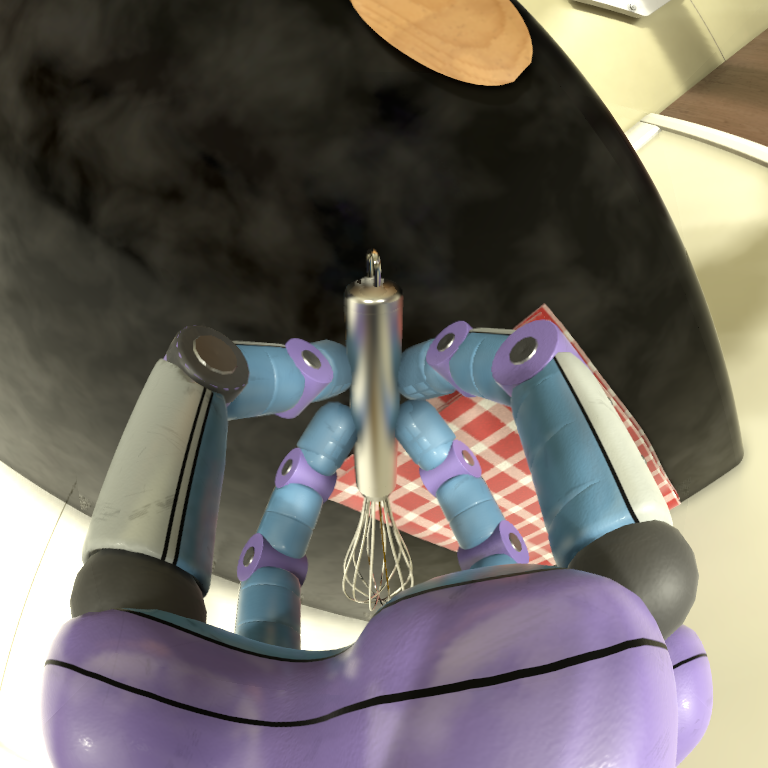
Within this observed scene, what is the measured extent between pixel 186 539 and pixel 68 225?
8.75 inches

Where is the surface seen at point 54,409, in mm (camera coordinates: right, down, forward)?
(-293, 23, 268)

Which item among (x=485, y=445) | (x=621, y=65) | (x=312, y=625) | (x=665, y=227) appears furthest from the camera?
(x=621, y=65)

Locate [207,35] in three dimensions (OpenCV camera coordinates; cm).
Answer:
(-7.7, -15.2, 11.4)

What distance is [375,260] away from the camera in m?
0.125

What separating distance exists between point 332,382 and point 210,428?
0.220ft

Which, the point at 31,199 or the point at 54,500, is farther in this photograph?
the point at 54,500

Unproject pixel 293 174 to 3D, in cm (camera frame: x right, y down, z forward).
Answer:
(-4.2, -9.7, 16.3)

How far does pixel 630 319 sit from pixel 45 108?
1.188 ft

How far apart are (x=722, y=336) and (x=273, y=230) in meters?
0.580

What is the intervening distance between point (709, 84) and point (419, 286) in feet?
3.988

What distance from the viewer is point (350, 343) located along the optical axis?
0.143 m

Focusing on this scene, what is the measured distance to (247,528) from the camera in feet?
1.246

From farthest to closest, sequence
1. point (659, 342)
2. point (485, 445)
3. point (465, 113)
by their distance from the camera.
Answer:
1. point (485, 445)
2. point (659, 342)
3. point (465, 113)

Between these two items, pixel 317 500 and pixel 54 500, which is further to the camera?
pixel 54 500

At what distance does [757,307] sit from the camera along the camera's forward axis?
377 millimetres

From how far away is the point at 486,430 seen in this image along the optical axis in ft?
0.886

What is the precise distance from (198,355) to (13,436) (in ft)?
1.396

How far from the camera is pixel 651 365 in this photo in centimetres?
23.5

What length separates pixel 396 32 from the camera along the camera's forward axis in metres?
0.115

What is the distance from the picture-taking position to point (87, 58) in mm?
108

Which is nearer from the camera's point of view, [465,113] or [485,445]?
[465,113]

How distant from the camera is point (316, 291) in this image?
0.671 ft
